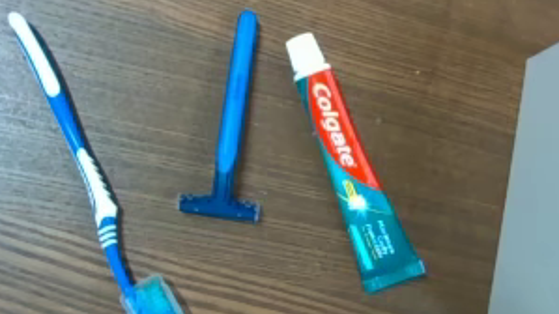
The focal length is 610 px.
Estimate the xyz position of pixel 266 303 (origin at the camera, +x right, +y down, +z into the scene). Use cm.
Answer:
(-0.6, 7.9, 32.6)

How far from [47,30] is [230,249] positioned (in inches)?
5.95

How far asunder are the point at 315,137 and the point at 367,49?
6.1 centimetres

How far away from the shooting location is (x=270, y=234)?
331 mm

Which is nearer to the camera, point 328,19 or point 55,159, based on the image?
point 55,159

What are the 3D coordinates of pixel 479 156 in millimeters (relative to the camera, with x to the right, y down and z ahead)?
(119, 0, 351)

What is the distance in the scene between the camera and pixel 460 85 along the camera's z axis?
0.35m

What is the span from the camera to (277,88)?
342mm

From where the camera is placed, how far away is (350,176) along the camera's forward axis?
1.057 ft

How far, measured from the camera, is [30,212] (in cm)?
31.9

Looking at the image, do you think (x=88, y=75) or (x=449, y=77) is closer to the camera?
(x=88, y=75)

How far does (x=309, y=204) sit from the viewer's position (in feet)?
1.10

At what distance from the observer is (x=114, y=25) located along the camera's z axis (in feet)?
1.10

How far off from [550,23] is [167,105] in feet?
0.78

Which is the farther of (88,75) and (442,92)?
(442,92)

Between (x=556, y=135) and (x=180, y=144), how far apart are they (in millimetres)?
199

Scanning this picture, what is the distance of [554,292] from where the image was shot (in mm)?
277

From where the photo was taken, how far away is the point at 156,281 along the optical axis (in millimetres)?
312

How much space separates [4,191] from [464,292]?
25.3cm

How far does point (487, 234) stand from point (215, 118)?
0.17 metres

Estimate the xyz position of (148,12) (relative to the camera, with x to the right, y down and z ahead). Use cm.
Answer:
(-7.1, -7.9, 33.9)
